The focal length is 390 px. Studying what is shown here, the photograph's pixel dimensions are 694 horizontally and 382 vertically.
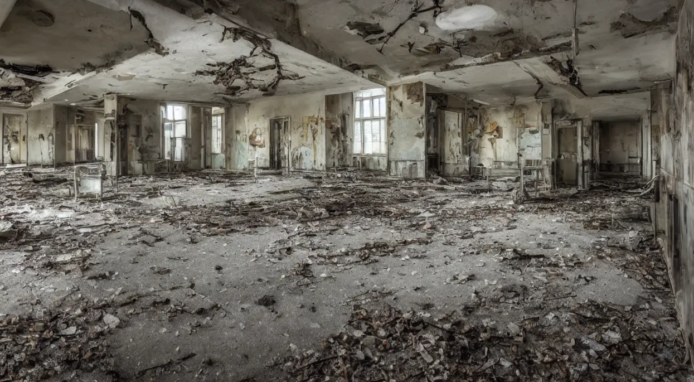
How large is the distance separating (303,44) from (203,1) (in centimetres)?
232

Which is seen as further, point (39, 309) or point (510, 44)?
point (510, 44)

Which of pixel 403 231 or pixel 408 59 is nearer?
pixel 403 231

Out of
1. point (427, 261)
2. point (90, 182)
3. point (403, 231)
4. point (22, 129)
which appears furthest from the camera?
point (22, 129)

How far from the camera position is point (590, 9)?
223 inches

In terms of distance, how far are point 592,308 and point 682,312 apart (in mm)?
429

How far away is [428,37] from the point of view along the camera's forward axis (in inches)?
288

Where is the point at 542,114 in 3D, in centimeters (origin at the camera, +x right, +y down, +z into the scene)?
(597, -235, 1192)

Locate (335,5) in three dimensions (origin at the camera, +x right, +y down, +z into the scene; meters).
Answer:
(-0.18, -2.95, 6.18)

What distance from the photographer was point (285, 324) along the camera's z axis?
2.24 m

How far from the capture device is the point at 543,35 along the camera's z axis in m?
6.72

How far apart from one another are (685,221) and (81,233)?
5.39m

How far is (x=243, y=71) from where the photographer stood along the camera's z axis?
9.69 metres

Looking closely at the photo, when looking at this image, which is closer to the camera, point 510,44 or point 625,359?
point 625,359

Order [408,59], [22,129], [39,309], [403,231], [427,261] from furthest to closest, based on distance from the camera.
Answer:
1. [22,129]
2. [408,59]
3. [403,231]
4. [427,261]
5. [39,309]

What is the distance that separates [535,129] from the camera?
13243 mm

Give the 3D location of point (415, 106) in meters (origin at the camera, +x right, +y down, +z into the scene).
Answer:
(1.85, -2.27, 10.52)

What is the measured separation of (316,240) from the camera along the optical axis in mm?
4160

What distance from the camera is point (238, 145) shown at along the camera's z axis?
50.8 ft

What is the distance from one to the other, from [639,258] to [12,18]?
887cm

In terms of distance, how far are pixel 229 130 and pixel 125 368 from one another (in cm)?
1467

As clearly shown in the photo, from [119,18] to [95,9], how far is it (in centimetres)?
36

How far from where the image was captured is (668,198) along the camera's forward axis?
3.49 m
